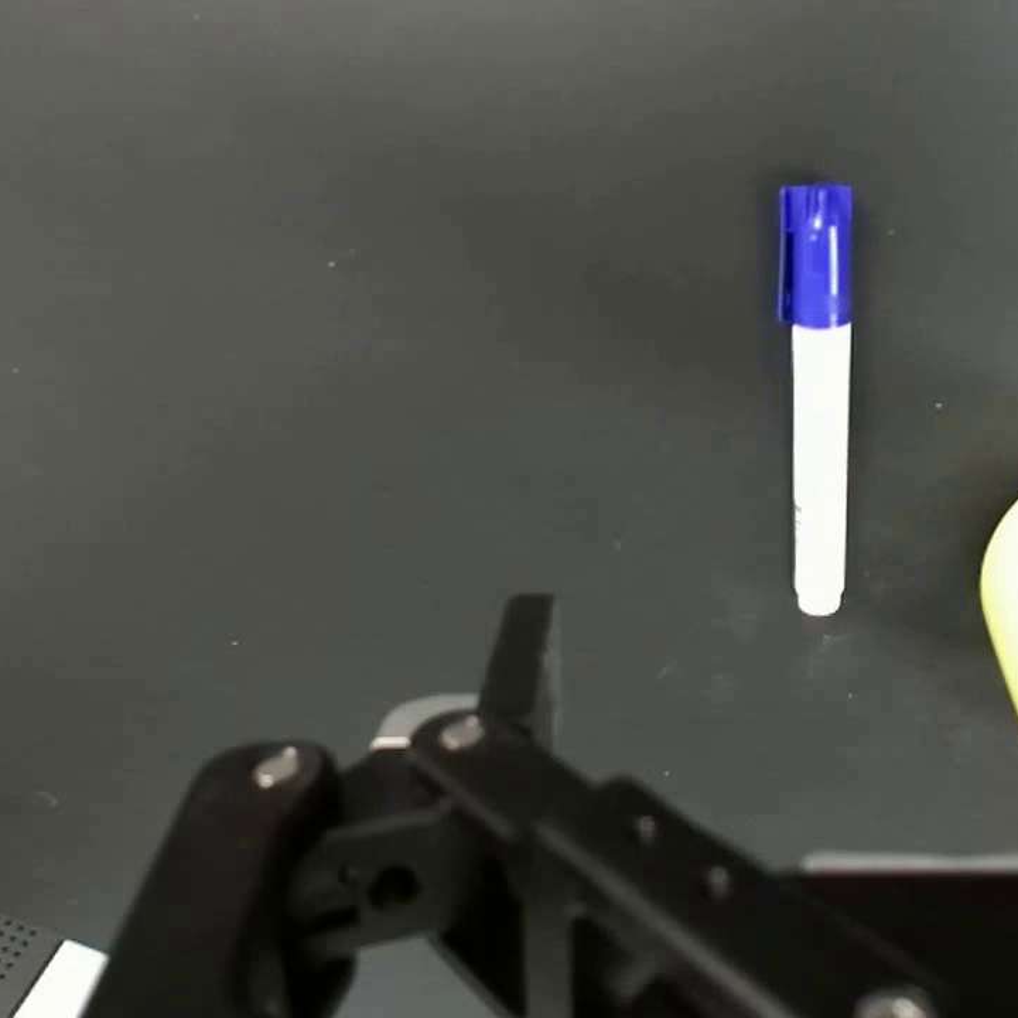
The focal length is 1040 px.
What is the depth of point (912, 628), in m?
0.34
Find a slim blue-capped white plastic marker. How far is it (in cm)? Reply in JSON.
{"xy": [816, 207], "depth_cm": 27.2}
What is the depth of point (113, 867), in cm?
42.6
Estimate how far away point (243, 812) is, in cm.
10.0
